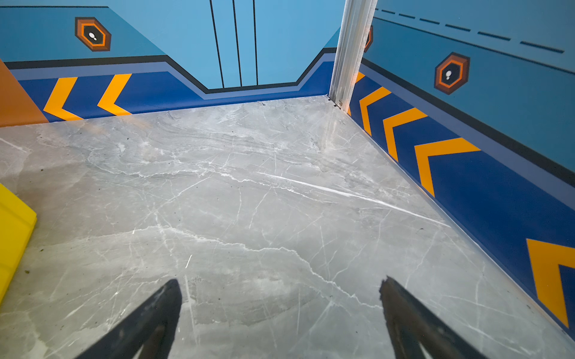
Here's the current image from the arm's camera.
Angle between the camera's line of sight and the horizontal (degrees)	44°
